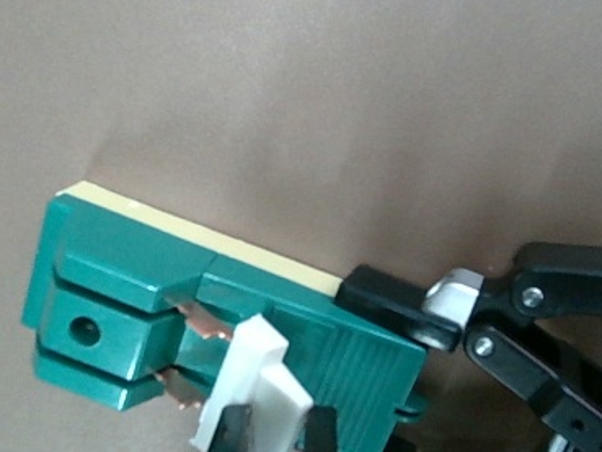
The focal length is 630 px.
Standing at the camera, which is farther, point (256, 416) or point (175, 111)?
point (175, 111)

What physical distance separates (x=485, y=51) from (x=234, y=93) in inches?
2.91

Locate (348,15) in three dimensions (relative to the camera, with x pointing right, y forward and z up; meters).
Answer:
(0.014, 0.179, 0.060)

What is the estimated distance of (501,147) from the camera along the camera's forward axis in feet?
0.60

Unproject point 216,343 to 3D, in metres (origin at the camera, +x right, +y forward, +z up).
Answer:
(-0.024, 0.180, -0.033)

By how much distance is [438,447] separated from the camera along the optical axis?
21.2 centimetres

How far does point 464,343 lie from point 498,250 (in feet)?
0.11

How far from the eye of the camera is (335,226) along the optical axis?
0.642 feet

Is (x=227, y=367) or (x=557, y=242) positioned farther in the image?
(x=557, y=242)

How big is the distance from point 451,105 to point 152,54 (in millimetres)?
90

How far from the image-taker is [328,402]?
184mm

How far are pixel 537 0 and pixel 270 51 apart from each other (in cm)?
7.6

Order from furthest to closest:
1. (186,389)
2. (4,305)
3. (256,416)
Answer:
(4,305) > (186,389) > (256,416)

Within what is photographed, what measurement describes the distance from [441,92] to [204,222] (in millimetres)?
83

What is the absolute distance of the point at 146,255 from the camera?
0.566ft

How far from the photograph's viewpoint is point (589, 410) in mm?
157

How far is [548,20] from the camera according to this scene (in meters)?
0.17

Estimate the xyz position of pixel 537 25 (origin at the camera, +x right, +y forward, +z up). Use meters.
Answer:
(0.066, 0.173, 0.056)

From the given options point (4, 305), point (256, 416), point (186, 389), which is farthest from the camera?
point (4, 305)

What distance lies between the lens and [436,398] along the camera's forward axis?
207 mm

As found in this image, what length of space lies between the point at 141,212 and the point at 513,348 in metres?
0.11

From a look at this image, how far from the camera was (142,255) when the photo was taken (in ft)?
0.56

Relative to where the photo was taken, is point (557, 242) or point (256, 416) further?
point (557, 242)
